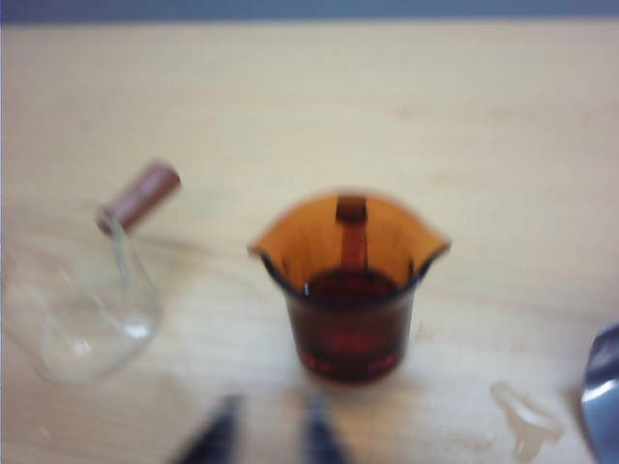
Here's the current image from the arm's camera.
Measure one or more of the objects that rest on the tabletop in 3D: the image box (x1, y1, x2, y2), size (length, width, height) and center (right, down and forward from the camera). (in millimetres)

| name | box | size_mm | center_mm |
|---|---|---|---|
| clear glass pitcher | [251, 192, 449, 382] | [58, 54, 58] | [15, 25, 178] |

